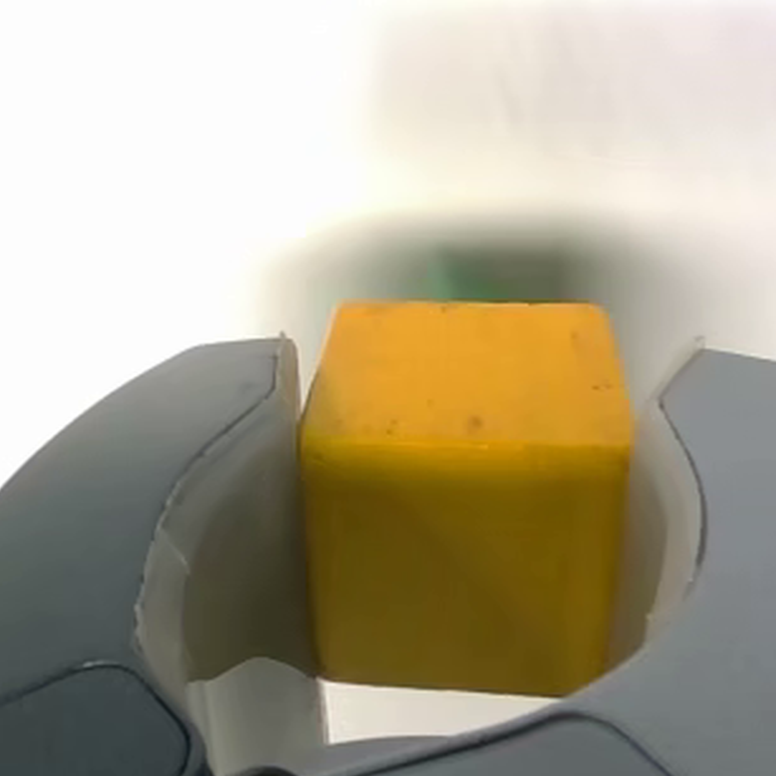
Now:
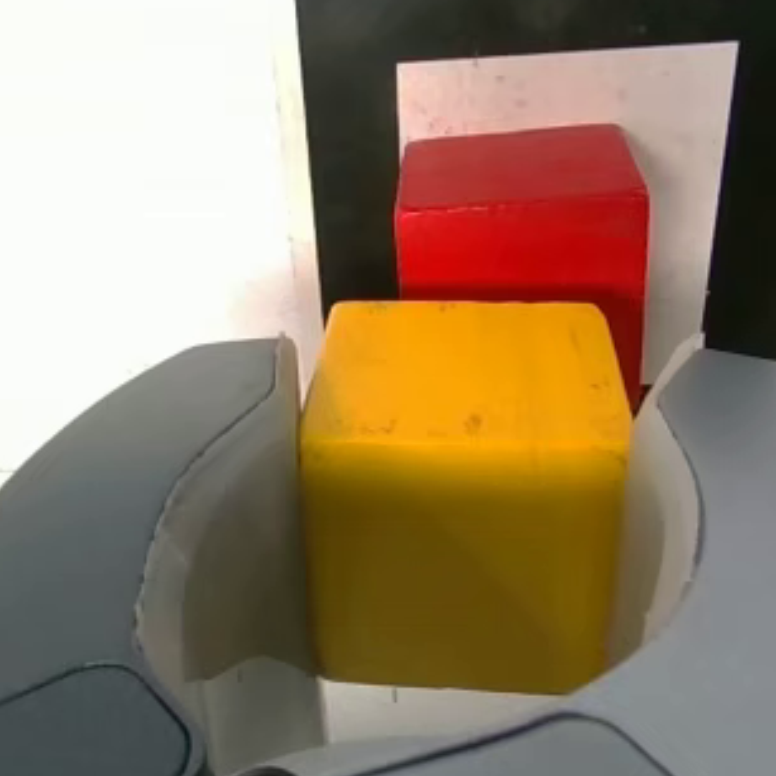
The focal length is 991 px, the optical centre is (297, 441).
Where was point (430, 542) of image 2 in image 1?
moved
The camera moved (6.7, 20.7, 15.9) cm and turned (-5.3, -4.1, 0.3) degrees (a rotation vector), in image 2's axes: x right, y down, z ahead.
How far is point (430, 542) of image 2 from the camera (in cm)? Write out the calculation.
Same point in image 1: it moved, so can't triangulate
Estimated depth ≈ 11.7 cm
